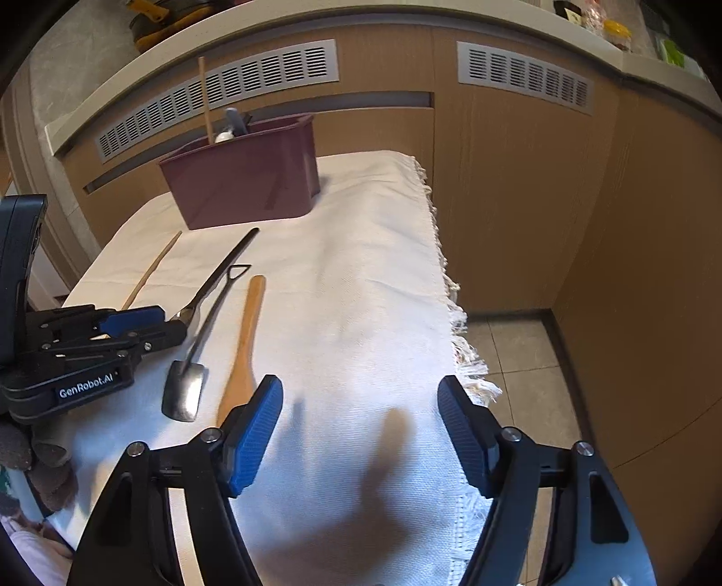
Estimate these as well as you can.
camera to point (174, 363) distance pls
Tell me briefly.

Close to 0.162 m.

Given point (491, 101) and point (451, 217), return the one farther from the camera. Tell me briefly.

Point (451, 217).

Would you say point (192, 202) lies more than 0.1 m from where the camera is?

yep

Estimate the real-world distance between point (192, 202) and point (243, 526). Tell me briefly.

Around 0.330 m, point to point.

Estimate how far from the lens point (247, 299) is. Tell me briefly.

Estimated at 0.204 m.

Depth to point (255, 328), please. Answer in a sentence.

Point (255, 328) sits about 0.186 m away.

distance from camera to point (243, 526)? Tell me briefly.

0.098 m.

